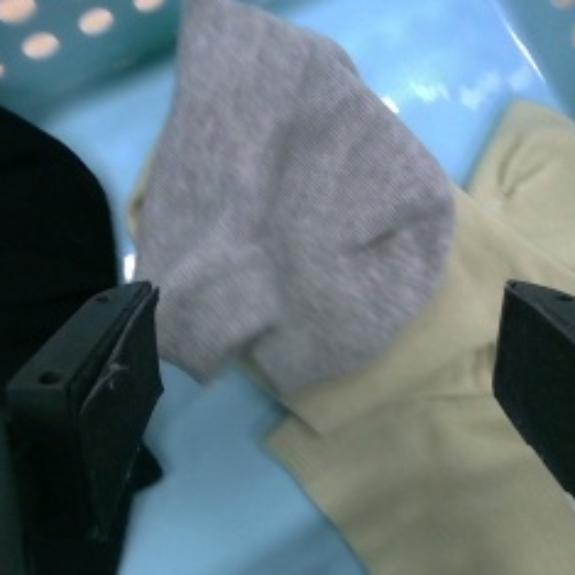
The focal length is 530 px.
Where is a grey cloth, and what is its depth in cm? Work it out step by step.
Location: (297, 204)
Endpoints: (258, 367), (334, 46)
Size in pixels = sqrt((334 - 258)**2 + (367 - 46)**2) = 330 px
Physical size ~ 8.2 cm
Distance = focal length * physical size / size in pixels = 530 * 8.2 / 330 = 13.2 cm
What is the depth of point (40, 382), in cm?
6.7
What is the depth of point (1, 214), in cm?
13.7
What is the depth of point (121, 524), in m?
0.145
